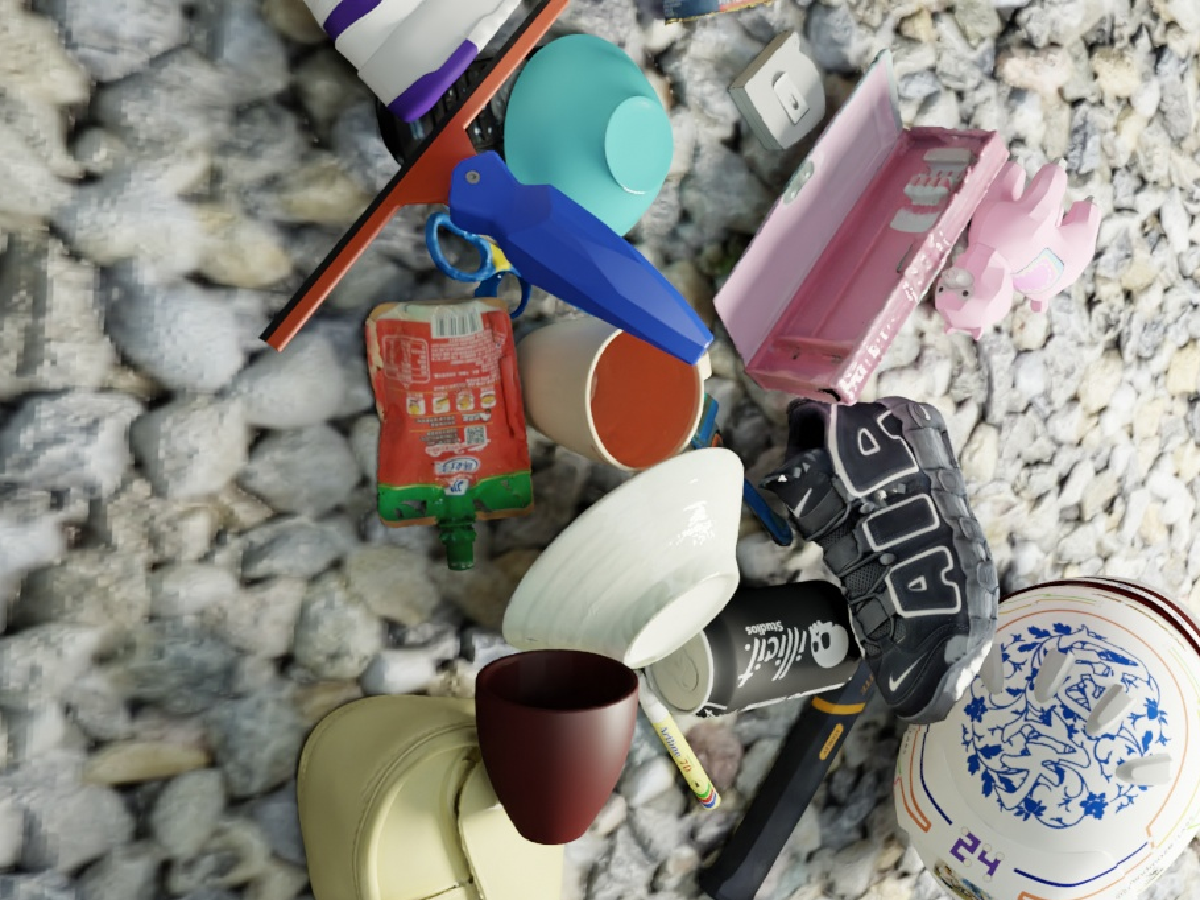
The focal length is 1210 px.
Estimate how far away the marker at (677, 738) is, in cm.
84.6
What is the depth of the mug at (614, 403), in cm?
70.9
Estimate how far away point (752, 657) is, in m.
0.796
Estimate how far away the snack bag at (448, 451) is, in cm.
67.8
